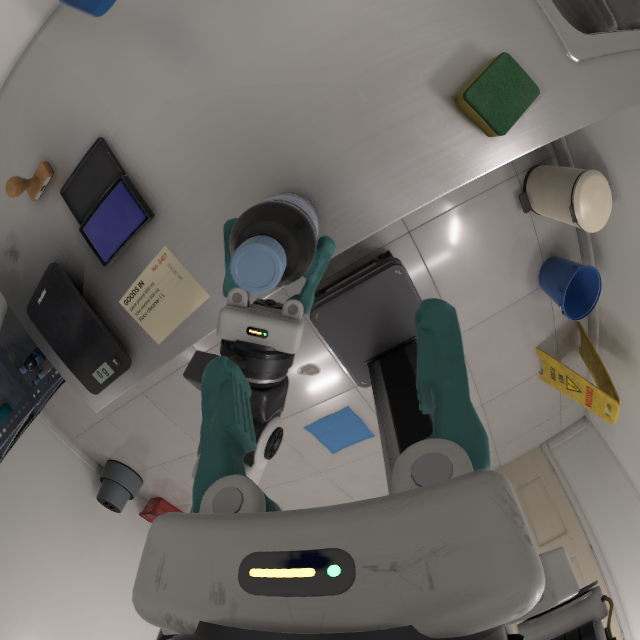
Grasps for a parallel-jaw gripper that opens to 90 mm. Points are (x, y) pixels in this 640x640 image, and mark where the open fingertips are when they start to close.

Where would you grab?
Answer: [[18, 161], [29, 207]]

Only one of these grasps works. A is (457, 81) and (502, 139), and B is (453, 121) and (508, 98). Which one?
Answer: A

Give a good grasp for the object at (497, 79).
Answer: [[467, 68], [518, 123]]

